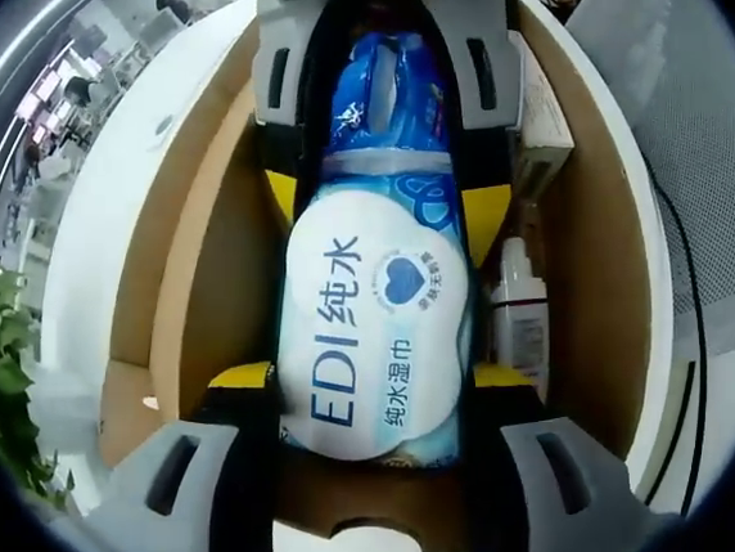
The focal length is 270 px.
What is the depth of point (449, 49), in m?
0.07
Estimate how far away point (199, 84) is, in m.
0.33
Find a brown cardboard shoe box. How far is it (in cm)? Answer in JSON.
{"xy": [193, 315], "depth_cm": 8.3}
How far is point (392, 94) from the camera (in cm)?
12.8
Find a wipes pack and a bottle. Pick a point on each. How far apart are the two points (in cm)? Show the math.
Wipes pack: pixel (373, 350), depth ≈ 9.1 cm
Bottle: pixel (519, 299), depth ≈ 11.3 cm
Difference in the image plane ≈ 7.1 cm
Depth difference = 11.3 - 9.1 = 2.2 cm
Distance = √(difference in the image plane² + depth difference²) = √(7.1² + 2.2²) = 7.4 cm
